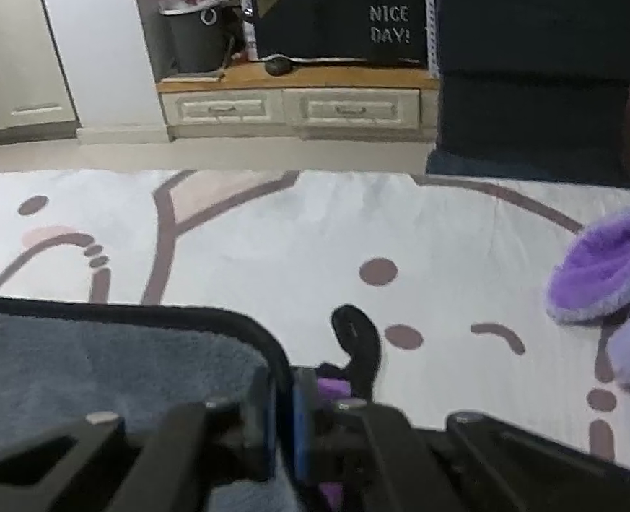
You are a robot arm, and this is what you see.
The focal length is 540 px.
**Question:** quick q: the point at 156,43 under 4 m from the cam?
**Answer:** yes

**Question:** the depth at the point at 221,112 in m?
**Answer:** about 1.98 m

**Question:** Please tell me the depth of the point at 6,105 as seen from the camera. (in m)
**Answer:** about 2.17 m

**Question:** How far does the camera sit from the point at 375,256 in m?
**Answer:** about 0.29 m

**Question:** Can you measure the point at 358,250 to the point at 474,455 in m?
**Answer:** about 0.22 m

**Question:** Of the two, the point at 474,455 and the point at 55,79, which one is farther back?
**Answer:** the point at 55,79

